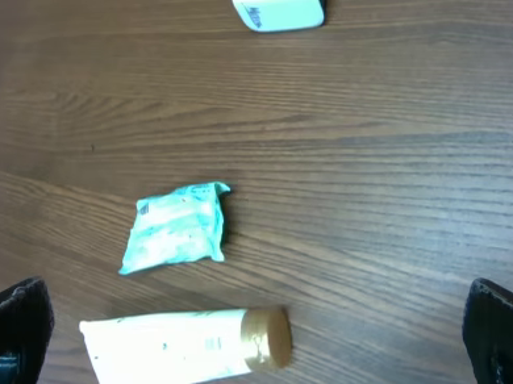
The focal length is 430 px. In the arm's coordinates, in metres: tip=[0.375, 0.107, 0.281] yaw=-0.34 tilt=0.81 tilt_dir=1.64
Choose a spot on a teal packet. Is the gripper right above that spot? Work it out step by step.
Teal packet: pixel (178, 225)
Spot straight below the gripper: (394, 283)
Gap right in the picture: about -0.195 m
Gap up in the picture: about 0.053 m
Picture right, in the arm's axes = (cos(yaw), sin(yaw)) = (cos(-0.34), sin(-0.34)) = (0.943, -0.333)
Picture up, in the arm's axes = (-sin(yaw), cos(yaw)) = (0.333, 0.943)
Move = gap right * picture right + gap up * picture up = -0.195 * (0.943, -0.333) + 0.053 * (0.333, 0.943) = (-0.166, 0.115) m
Target = tip + move = (0.375, 0.107) + (-0.166, 0.115) = (0.209, 0.222) m
Distance to move = sqrt((-0.166)^2 + 0.115^2) = 0.202 m
Lined up (within 0.02 m)? 0.202 >= 0.02, so no
